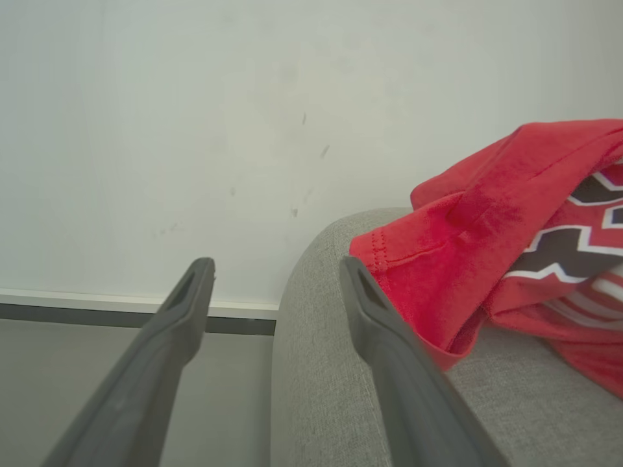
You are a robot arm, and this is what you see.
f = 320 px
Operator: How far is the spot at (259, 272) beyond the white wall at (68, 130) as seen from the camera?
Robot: 5 inches
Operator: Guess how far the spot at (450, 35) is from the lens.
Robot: 15 inches
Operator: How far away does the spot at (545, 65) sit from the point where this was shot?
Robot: 15 inches
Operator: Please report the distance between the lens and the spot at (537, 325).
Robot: 5 inches
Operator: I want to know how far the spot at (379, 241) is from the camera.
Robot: 6 inches
